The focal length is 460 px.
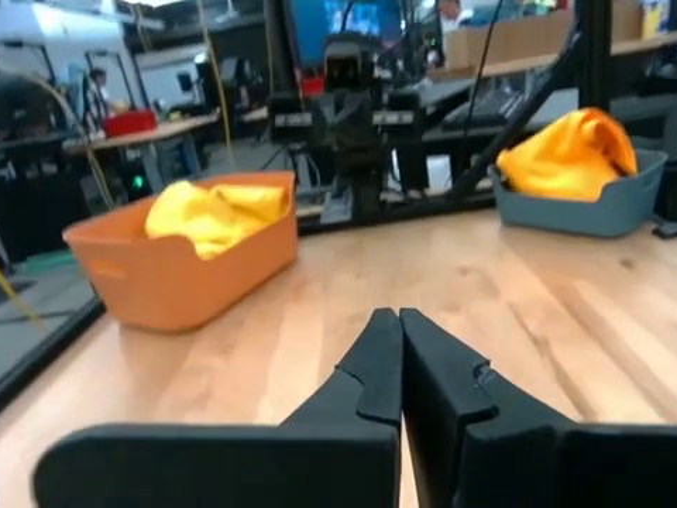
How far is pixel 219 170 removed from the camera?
5.540 m

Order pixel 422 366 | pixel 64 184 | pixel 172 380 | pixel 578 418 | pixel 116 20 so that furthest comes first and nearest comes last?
pixel 116 20 → pixel 64 184 → pixel 172 380 → pixel 578 418 → pixel 422 366

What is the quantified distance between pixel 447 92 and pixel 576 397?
119.7 cm

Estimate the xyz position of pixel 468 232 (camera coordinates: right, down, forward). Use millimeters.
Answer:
(189, -31, 654)

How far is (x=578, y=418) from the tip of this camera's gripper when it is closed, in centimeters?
25.4

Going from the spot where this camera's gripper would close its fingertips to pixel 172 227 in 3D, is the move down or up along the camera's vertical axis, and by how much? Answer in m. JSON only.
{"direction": "up", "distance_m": 0.054}

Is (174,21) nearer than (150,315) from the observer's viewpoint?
No

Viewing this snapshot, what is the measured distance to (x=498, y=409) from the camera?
6.0 cm

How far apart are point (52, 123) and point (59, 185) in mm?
536

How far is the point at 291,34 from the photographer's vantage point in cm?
118.9

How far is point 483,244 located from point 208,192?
380 millimetres

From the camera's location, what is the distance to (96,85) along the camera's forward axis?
4889mm

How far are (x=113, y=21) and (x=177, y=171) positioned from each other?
1674 millimetres

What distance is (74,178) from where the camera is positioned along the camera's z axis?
4.200 m

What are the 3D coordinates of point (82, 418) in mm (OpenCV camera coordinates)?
(-221, 143, 402)

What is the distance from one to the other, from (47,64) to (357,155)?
17.699ft

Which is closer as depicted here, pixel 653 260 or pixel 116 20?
pixel 653 260

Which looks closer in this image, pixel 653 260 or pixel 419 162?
pixel 653 260

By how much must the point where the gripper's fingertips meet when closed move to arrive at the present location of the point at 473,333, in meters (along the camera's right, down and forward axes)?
(0.109, 0.053, 0.304)

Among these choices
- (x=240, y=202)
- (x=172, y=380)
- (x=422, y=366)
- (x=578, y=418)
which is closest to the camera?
(x=422, y=366)

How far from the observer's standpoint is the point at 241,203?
64.9cm

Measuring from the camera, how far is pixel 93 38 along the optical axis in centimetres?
494.2

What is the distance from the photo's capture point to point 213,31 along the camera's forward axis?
5117mm

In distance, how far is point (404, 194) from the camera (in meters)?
0.803

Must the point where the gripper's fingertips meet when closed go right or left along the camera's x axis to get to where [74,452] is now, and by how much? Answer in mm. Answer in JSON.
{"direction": "left", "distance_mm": 35}

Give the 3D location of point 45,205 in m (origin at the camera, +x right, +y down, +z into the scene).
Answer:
(-2.639, -0.439, 4.222)

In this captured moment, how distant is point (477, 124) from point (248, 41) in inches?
188.60
